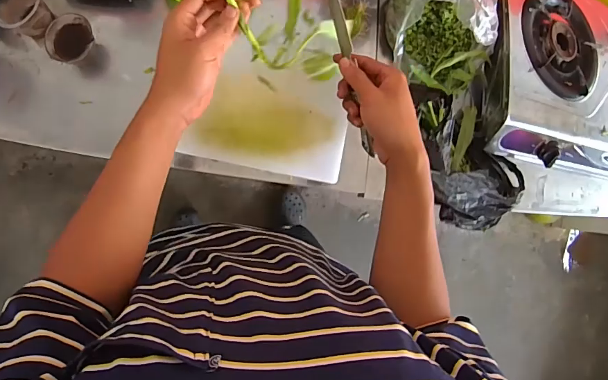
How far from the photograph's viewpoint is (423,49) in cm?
68.4

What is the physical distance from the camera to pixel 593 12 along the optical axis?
2.339 feet

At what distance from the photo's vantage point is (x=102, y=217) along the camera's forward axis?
364mm

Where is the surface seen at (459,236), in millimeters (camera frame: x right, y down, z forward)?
(640, 204, 1663)

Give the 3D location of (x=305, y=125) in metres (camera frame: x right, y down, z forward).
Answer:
(0.003, -0.103, 0.680)

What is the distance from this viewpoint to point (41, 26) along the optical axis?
21.42 inches

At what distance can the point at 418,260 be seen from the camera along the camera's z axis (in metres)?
0.46

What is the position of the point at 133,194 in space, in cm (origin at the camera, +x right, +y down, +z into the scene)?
(-15.9, 0.8, 37.9)

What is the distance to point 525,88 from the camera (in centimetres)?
65.6

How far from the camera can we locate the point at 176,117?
0.39 metres

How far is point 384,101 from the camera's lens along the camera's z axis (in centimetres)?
46.8

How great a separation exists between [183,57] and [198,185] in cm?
101.8

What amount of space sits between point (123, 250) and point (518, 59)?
67.0 cm

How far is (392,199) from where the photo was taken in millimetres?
481
